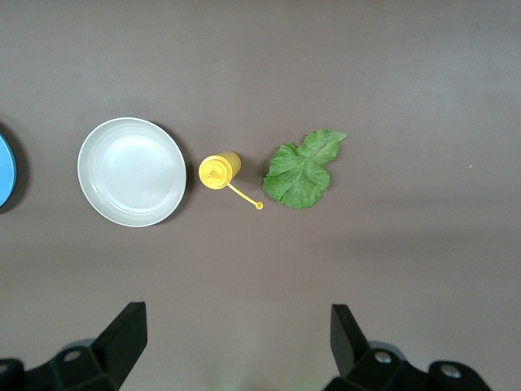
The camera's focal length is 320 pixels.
Q: If a plate must go to the right of both the leaf at [297, 178] and the yellow bottle at [217, 169] in the image, which one must it go beside, the leaf at [297, 178] or the yellow bottle at [217, 169]?
A: the leaf
Q: To pan the camera from the yellow bottle at [217, 169] toward the leaf at [297, 178], which way should it turn, right or left?
A: right
